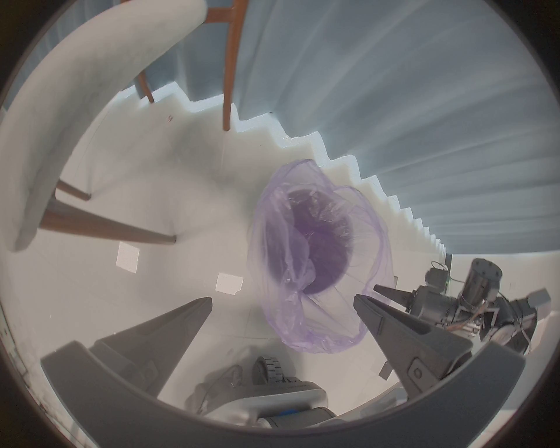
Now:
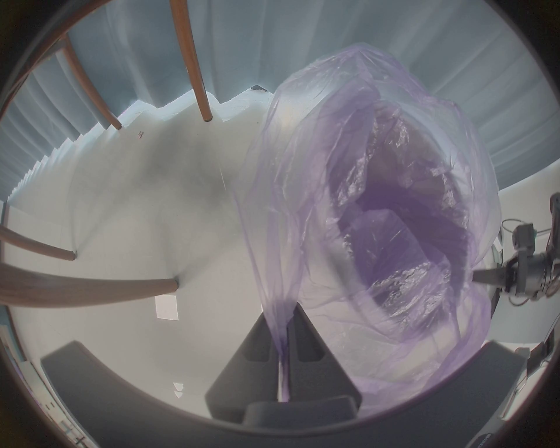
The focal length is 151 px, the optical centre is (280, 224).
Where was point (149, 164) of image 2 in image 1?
[173, 148]
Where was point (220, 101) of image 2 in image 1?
[240, 119]
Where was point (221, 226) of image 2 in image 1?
[214, 212]
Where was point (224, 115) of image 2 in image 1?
[239, 128]
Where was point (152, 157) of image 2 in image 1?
[176, 142]
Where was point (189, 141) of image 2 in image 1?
[208, 141]
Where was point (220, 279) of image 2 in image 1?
[204, 245]
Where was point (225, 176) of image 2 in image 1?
[226, 178]
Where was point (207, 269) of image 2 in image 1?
[197, 236]
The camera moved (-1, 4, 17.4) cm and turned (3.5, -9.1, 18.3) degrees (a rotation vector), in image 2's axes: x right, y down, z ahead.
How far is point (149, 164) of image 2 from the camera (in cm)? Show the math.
Same point in image 1: (173, 148)
Lens distortion: too large to triangulate
Depth ≈ 29.6 cm
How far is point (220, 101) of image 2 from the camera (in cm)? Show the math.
Same point in image 1: (240, 119)
Lens distortion: too large to triangulate
Depth ≈ 32.8 cm
